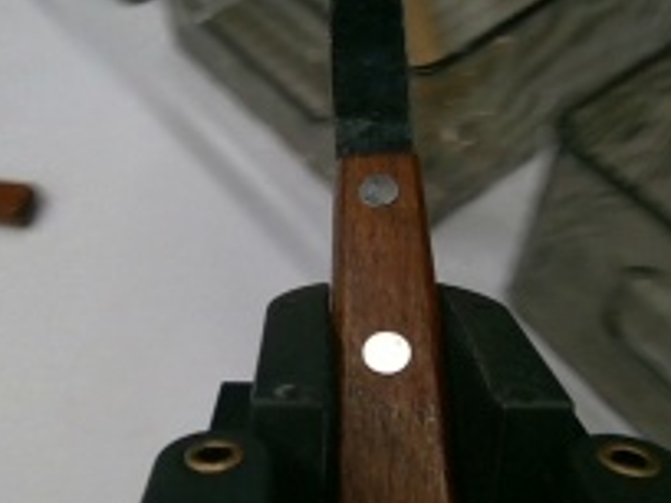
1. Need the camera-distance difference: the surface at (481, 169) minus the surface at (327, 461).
6.8 in.
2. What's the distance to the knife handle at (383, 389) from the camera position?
3.1 in.
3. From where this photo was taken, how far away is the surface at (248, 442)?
2.7 in.
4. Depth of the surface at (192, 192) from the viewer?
10.3 in.
